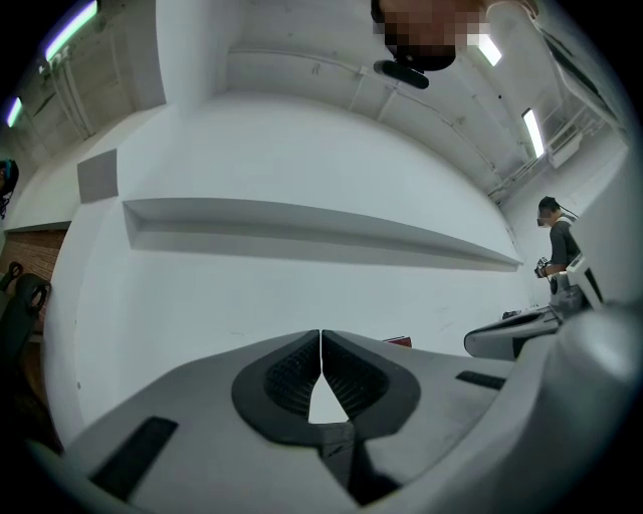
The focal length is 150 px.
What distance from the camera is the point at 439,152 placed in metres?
1.75

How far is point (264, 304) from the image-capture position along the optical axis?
1.728 feet

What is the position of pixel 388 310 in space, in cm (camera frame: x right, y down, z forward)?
(31.3, 25.1, 64.9)

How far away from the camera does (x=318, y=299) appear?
0.59m

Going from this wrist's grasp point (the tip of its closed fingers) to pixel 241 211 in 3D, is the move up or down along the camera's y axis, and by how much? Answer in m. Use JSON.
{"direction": "up", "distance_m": 0.233}

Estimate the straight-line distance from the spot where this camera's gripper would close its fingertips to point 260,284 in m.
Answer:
0.50

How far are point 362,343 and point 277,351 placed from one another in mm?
50

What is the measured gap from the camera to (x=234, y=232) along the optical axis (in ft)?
1.96

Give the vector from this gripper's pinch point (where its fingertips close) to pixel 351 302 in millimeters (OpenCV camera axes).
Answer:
(120, 140, 508)

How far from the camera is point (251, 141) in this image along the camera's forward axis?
63.9cm

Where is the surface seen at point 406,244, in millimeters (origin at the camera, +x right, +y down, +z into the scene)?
(519, -76, 849)

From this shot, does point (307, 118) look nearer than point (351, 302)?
No

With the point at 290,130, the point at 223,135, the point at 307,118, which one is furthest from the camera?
the point at 307,118

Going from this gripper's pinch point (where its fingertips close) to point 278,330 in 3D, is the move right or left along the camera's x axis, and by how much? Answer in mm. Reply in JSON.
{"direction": "left", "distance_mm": 159}

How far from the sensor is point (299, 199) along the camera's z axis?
553mm

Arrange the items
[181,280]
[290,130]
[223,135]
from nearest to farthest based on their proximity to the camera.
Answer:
[181,280] → [223,135] → [290,130]

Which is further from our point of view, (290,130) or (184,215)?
(290,130)

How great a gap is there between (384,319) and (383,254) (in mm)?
330

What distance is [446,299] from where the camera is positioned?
78.4cm

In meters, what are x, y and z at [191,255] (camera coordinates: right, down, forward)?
(-0.528, -0.006, 0.510)

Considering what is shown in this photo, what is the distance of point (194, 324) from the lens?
1.394ft

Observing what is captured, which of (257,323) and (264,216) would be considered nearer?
(257,323)

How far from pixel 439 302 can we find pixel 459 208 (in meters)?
0.95

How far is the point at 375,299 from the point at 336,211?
1.394 feet

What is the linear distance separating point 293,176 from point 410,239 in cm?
72.2

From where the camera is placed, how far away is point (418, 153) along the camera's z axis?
1343mm

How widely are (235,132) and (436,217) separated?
1.31 metres
